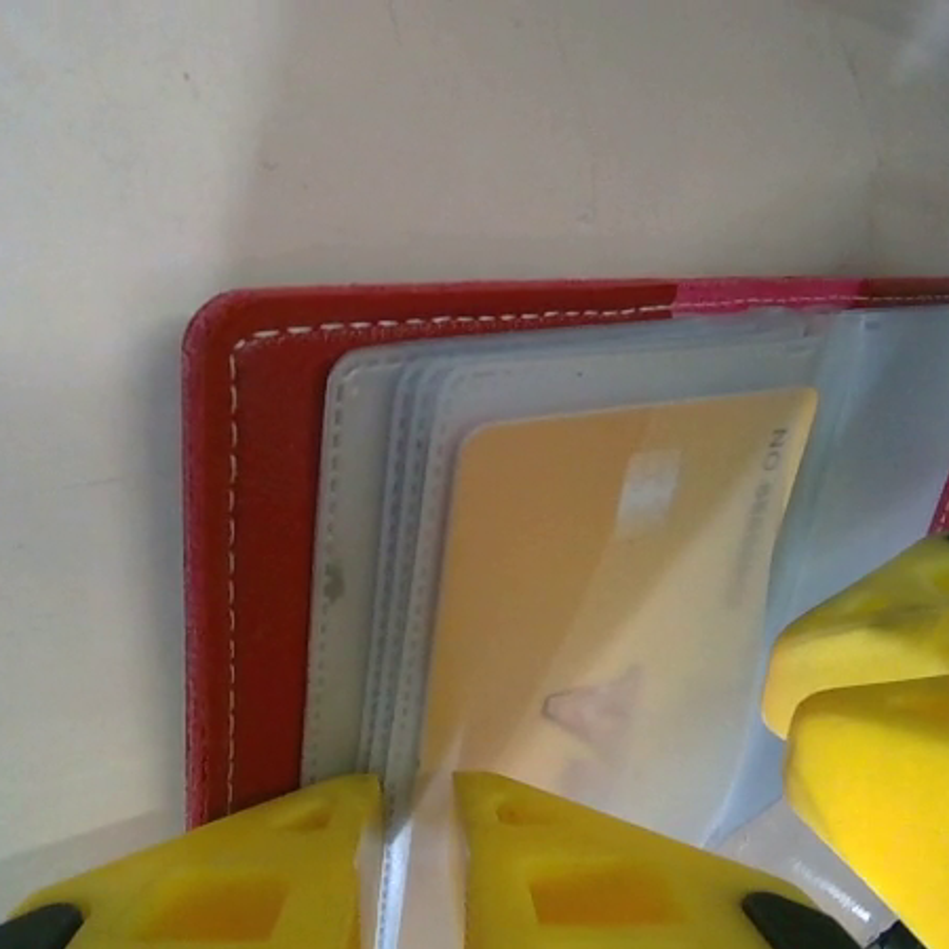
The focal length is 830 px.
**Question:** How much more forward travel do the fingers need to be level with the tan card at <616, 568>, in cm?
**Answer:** 1.8 cm

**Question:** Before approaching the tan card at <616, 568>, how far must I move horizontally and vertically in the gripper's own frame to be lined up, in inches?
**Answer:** right by 1.0 in, up by 0.9 in

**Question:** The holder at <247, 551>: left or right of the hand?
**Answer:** left

